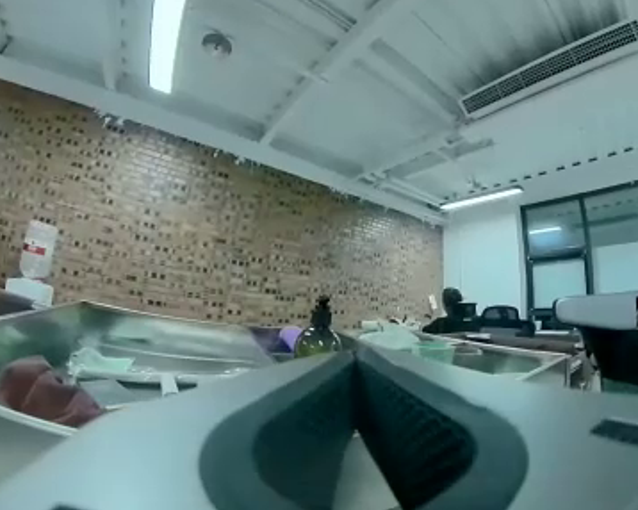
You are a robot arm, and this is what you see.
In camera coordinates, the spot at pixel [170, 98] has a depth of 3.33 m.
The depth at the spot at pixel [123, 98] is 2.99 m.
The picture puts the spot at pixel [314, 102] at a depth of 3.24 m.
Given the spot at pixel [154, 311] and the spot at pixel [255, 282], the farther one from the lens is the spot at pixel [255, 282].
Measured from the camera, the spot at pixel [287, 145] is 4.25 m away.
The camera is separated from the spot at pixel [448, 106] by 2.78 m.
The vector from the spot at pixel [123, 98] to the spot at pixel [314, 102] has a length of 2.70 m.
